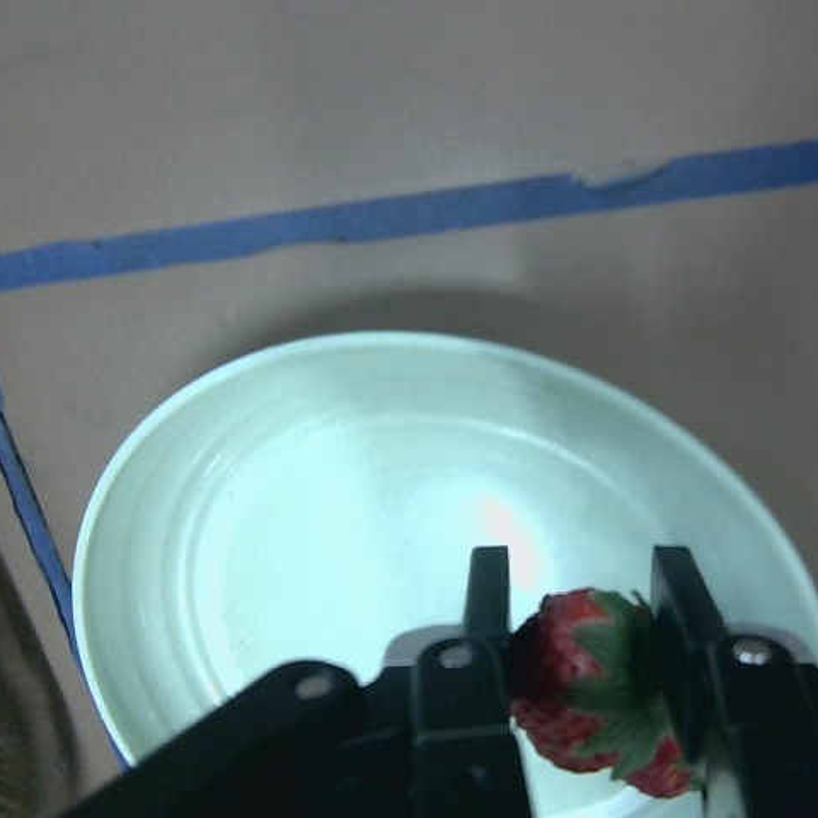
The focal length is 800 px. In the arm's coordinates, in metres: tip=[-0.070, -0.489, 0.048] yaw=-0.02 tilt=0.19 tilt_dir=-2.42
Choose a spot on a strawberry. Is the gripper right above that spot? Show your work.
Strawberry: pixel (587, 699)
Going straight down, the gripper lands at: (583, 599)
Offset right in the picture ≈ 0.002 m
Offset up in the picture ≈ -0.003 m
Picture right, in the arm's axes = (cos(yaw), sin(yaw)) = (cos(-0.02), sin(-0.02)) = (1.000, -0.020)
Picture up, in the arm's axes = (-sin(yaw), cos(yaw)) = (0.020, 1.000)
Move = offset right × picture right + offset up × picture up = 0.002 × (1.000, -0.020) + (-0.003) × (0.020, 1.000) = (0.002, -0.003) m
Target = tip + move = (-0.070, -0.489) + (0.002, -0.003) = (-0.068, -0.492) m
Length of the move = √(0.002² + (-0.003)²) = 0.004 m
Lined up (within 0.02 m)? 0.004 < 0.02, so yes
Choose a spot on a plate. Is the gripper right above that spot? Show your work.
Plate: pixel (295, 510)
Going straight down, the gripper lands at: (583, 599)
Offset right in the picture ≈ -0.082 m
Offset up in the picture ≈ -0.006 m, ignoring height (the point only appears above the landing spot because of the viewpoint)
Picture right, in the arm's axes = (cos(yaw), sin(yaw)) = (cos(-0.02), sin(-0.02)) = (1.000, -0.020)
Picture up, in the arm's axes = (-sin(yaw), cos(yaw)) = (0.020, 1.000)
Move = offset right × picture right + offset up × picture up = -0.082 × (1.000, -0.020) + (-0.006) × (0.020, 1.000) = (-0.082, -0.004) m
Target = tip + move = (-0.070, -0.489) + (-0.082, -0.004) = (-0.152, -0.493) m
Length of the move = √((-0.082)² + (-0.004)²) = 0.082 m
Lined up (within 0.02 m)? 0.082 ≥ 0.02, so no
